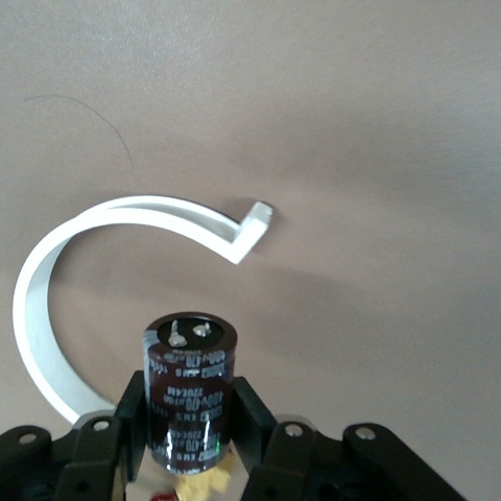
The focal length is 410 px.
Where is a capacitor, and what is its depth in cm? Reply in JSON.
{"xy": [189, 347], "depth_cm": 12.3}
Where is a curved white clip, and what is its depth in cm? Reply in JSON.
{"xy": [231, 239], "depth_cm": 19.2}
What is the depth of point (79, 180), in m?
0.217
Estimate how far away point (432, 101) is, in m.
0.176
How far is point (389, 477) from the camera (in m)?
0.093
